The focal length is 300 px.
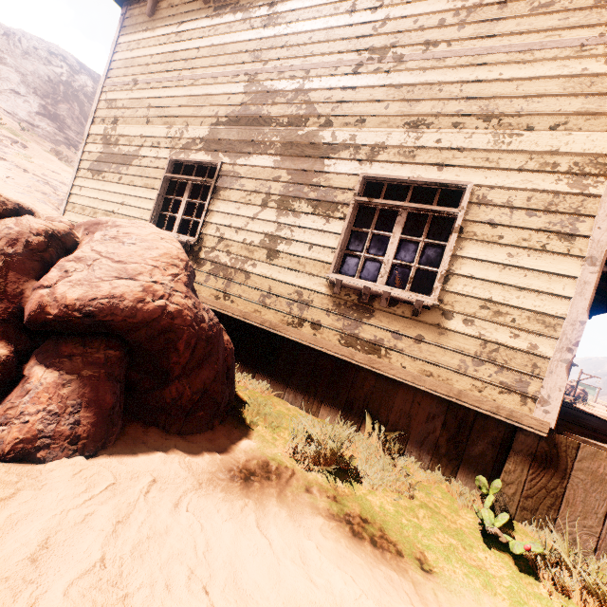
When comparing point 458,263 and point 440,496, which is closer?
point 440,496

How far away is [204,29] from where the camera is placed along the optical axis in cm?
604

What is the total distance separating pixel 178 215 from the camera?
5.71m

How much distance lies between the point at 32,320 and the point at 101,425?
2.96ft

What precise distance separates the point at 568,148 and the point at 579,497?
3.48 meters

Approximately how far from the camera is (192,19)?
6227mm

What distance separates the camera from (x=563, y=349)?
9.84 ft

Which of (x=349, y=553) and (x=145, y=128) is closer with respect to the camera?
(x=349, y=553)

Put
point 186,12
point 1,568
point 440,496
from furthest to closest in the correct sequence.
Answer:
1. point 186,12
2. point 440,496
3. point 1,568

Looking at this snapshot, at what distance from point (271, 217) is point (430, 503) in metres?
4.09

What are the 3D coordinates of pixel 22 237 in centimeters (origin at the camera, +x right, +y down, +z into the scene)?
(-225, -53, 242)

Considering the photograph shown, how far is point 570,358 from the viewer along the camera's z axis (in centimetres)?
297

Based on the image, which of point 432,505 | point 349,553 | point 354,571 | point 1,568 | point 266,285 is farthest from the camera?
point 266,285

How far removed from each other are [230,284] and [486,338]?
3626mm

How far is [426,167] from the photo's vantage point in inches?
151

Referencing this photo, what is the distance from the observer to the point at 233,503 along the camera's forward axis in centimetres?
207

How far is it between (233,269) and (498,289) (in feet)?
12.0

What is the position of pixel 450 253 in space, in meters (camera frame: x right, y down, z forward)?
(1.71, -0.58, 3.54)

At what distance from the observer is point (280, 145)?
486 cm

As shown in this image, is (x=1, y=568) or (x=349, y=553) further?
(x=349, y=553)

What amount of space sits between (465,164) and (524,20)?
1793mm

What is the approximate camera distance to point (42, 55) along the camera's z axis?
35594mm

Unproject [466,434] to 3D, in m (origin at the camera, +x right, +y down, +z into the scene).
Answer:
(1.81, 1.46, 3.38)
